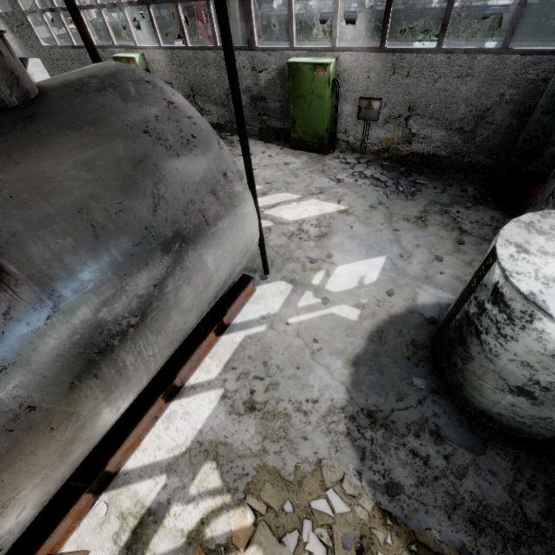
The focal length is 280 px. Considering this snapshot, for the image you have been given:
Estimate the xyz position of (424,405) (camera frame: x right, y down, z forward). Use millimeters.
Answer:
(2119, 1844, 4000)

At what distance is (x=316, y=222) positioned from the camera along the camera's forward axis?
6.95 m

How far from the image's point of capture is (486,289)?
10.0ft

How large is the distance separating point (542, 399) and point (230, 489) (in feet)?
12.3

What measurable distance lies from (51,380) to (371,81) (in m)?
9.34

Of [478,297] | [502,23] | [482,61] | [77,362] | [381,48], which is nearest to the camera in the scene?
[77,362]

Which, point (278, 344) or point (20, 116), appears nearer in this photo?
point (20, 116)

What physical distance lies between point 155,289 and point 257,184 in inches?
247

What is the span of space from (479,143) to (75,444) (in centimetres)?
1011

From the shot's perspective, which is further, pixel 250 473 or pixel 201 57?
pixel 201 57

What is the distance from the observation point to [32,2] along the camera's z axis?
1726 inches

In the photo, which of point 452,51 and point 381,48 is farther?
point 381,48

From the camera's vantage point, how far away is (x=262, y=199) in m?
7.84

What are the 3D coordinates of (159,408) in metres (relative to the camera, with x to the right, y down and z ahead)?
(-1.80, 2.00, 4.26)

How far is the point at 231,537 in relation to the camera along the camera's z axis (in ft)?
10.6

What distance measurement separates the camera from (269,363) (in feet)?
15.1

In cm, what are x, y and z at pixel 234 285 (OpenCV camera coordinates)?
(-82, 16, 530)

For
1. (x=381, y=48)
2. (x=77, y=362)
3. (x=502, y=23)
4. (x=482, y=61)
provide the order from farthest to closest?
(x=502, y=23)
(x=381, y=48)
(x=482, y=61)
(x=77, y=362)

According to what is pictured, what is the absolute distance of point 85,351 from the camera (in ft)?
7.89

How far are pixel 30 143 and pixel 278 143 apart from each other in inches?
349

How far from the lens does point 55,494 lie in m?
3.13

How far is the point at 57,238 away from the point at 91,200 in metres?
0.43

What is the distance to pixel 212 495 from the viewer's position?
3.53 metres
